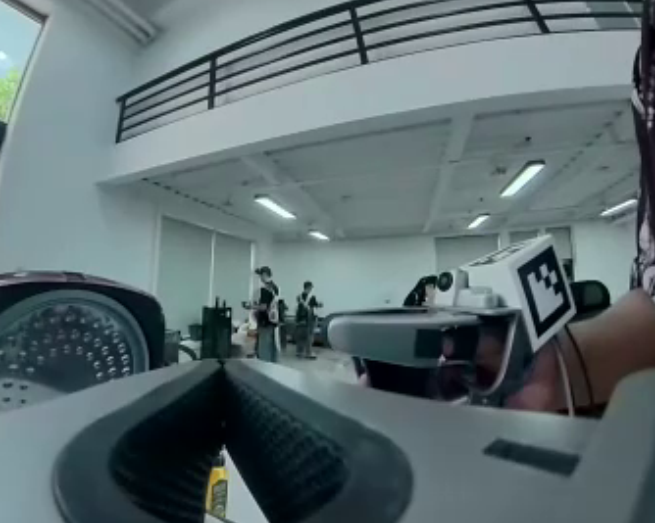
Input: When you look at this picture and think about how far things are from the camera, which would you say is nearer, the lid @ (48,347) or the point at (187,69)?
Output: The lid @ (48,347) is in front.
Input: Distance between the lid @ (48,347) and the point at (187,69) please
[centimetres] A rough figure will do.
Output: My estimate is 362 centimetres.
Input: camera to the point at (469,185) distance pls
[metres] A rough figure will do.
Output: Its depth is about 4.35 metres.
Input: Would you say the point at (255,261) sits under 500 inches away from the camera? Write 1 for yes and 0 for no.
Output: 1
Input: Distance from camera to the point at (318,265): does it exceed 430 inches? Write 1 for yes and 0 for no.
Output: 0
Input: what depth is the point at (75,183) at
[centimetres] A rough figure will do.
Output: That's 249 centimetres.
